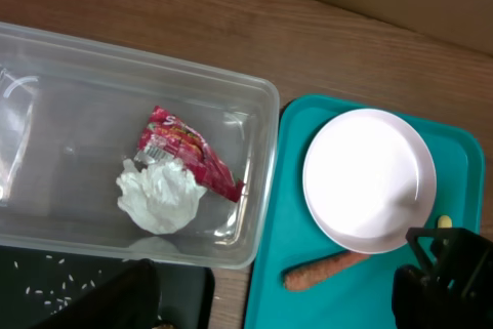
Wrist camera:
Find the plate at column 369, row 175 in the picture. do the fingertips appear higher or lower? lower
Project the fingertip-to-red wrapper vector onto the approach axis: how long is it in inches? around 11.3 in
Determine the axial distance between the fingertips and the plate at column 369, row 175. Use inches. around 12.8 in
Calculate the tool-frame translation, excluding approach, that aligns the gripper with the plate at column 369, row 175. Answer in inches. right by 4.9 in; down by 5.7 in
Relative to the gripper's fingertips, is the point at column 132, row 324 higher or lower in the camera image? lower
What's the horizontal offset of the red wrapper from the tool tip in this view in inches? left by 4.9 in
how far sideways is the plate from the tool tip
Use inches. right by 4.9 in
